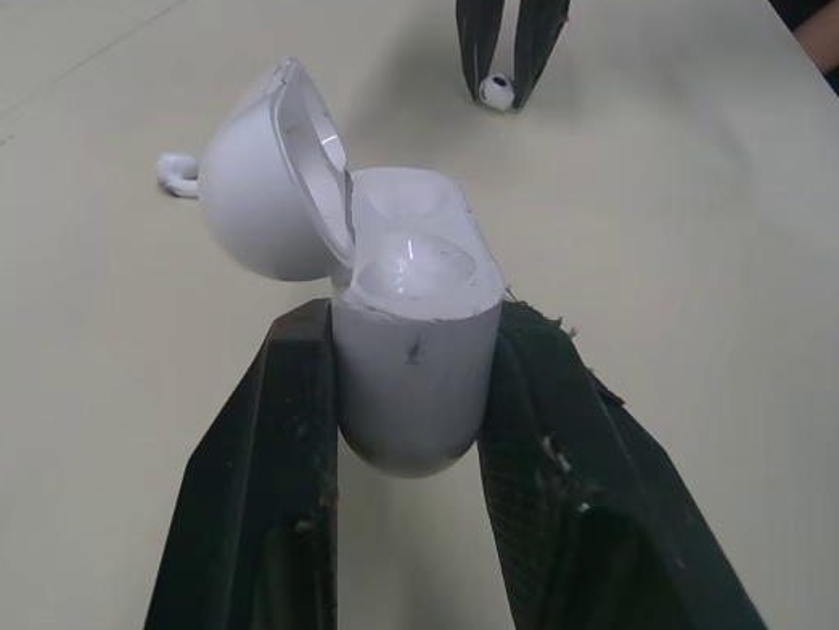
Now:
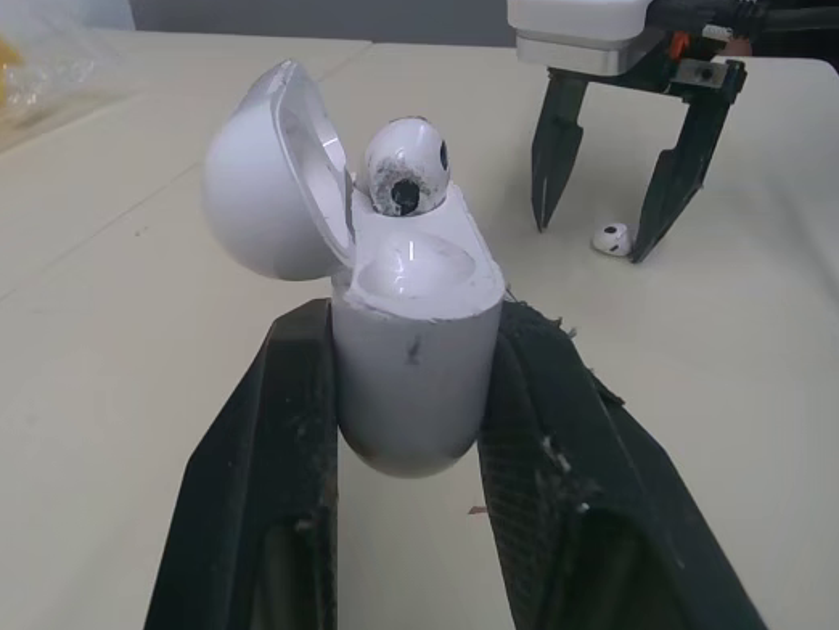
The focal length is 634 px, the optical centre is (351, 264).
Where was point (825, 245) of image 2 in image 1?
[715, 105]
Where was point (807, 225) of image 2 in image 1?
[699, 88]
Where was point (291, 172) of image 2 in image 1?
moved
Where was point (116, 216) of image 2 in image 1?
out of view
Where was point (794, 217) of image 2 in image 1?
[687, 82]
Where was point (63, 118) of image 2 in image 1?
out of view
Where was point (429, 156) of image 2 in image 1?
moved
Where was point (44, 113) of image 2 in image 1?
out of view
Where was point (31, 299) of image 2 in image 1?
out of view
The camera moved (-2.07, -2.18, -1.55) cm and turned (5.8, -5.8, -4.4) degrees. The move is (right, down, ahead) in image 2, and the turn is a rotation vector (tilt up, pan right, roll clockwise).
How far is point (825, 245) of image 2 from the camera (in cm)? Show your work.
Same point in image 1: (715, 105)
Lens distortion: too large to triangulate
Estimated depth ≈ 28.7 cm
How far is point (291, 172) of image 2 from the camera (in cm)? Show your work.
Same point in image 1: it moved, so can't triangulate
Estimated depth ≈ 6.9 cm
